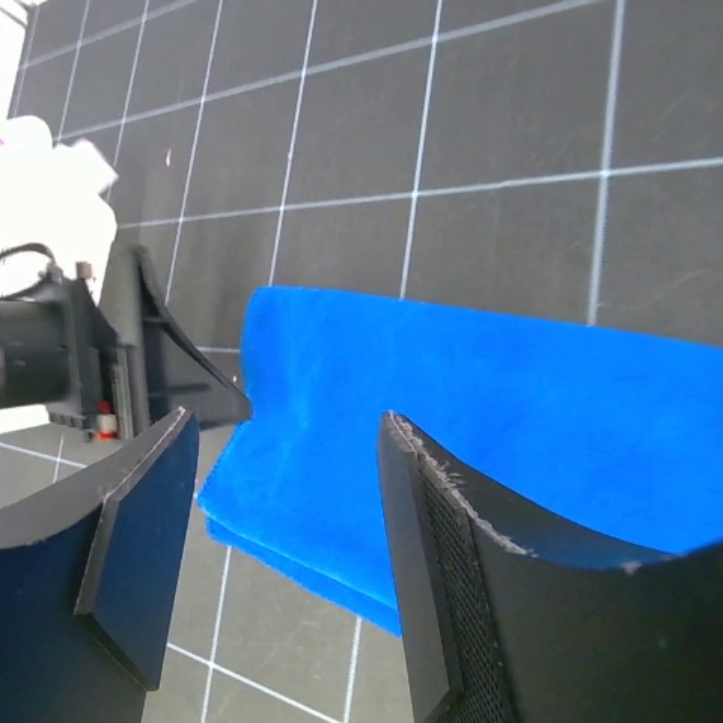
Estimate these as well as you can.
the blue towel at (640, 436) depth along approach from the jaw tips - 66 mm.
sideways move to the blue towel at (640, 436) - 162 mm right.
